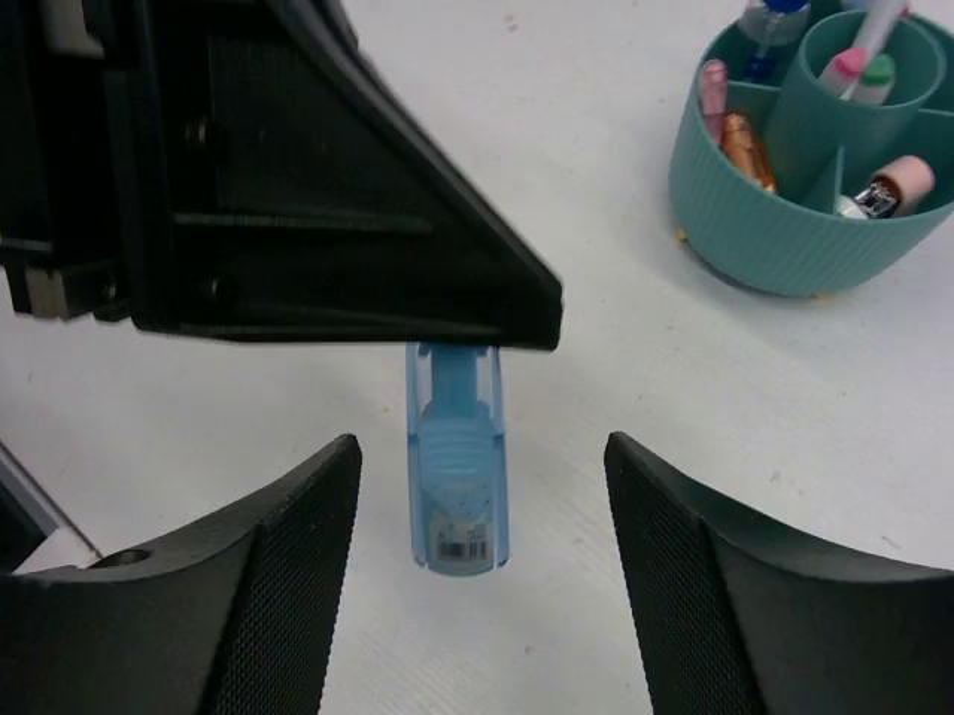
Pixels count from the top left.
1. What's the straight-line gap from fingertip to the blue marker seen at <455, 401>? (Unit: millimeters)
13
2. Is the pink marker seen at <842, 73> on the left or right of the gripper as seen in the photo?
right
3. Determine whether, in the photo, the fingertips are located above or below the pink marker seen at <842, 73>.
below
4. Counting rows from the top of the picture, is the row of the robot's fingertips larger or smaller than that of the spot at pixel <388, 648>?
smaller
